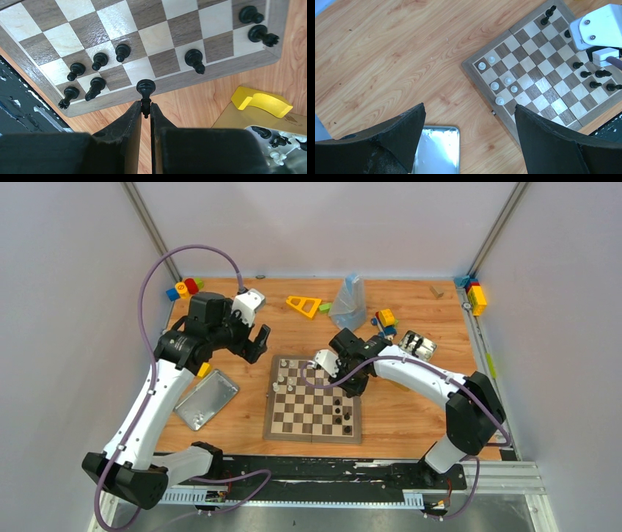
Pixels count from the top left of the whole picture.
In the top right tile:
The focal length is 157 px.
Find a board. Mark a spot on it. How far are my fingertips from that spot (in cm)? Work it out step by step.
Where the fingertips would meet: at (469, 107), depth ≈ 14.9 cm
Board: at (539, 85), depth ≈ 36.8 cm
Ahead = object depth - fingertip depth = 36.8 - 14.9 = 21.9 cm
Right of the fingertips ≈ 16.3 cm
Down from the fingertips ≈ -2.5 cm
Total distance = sqrt(ahead^2 + right^2 + down^2) = sqrt(21.9^2 + 16.3^2 + (-2.5)^2) = 27.4 cm
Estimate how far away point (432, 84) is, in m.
0.42
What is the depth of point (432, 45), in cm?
41.8
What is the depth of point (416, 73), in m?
0.42
